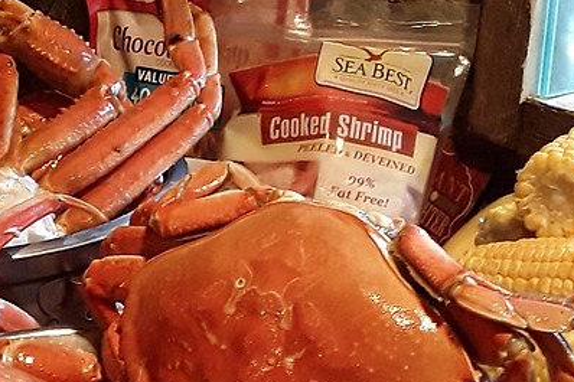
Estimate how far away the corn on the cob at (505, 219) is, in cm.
87.8
